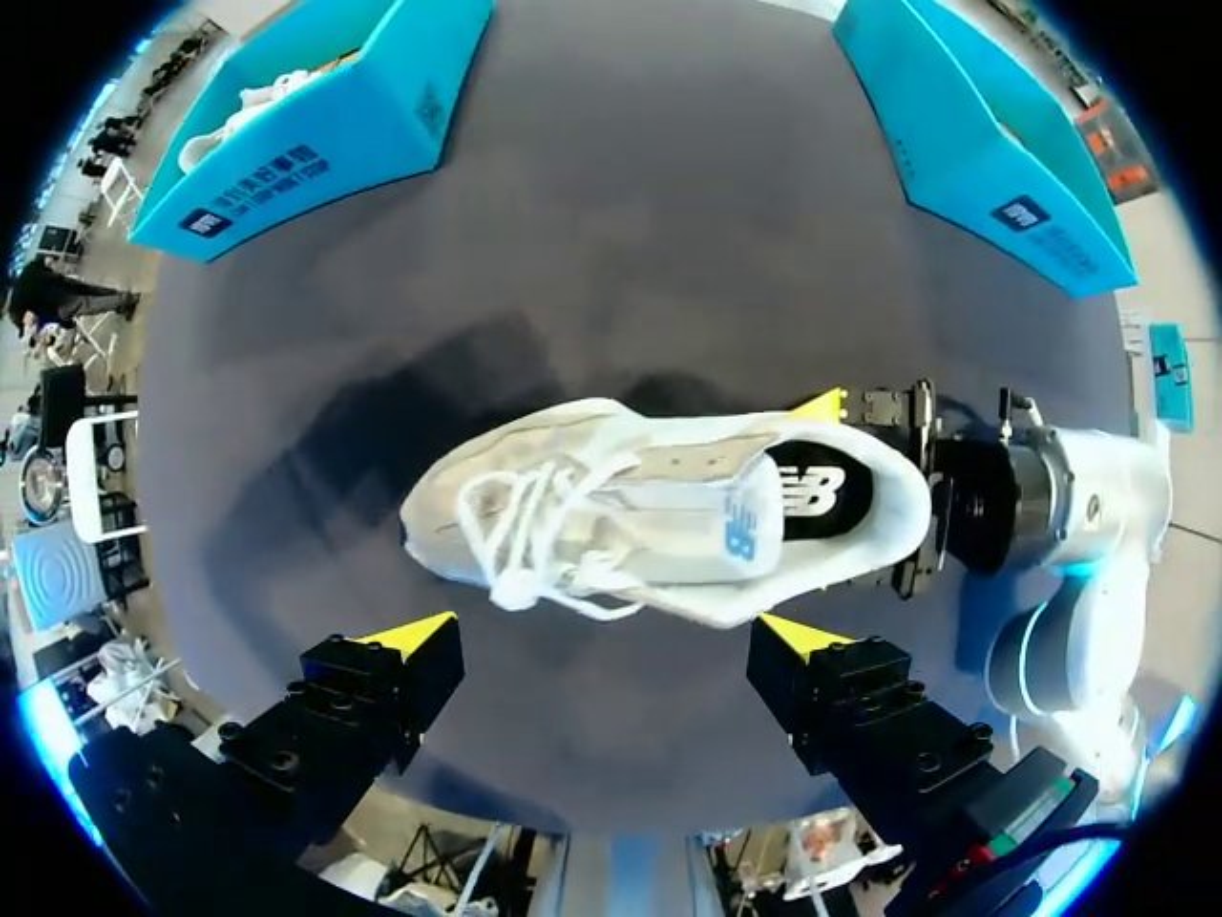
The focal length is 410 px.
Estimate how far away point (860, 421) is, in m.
0.198
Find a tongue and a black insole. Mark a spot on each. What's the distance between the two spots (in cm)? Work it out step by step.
Tongue: pixel (680, 533), depth: about 16.5 cm
Black insole: pixel (829, 486), depth: about 21.3 cm
Gap across the image: about 10.2 cm
Depth gap = 21.3 - 16.5 = 4.8 cm
Total distance = sqrt(gap across the image^2 + depth gap^2) = sqrt(10.2^2 + 4.8^2) = 11.3 cm
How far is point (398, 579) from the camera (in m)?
0.277
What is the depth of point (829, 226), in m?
0.235
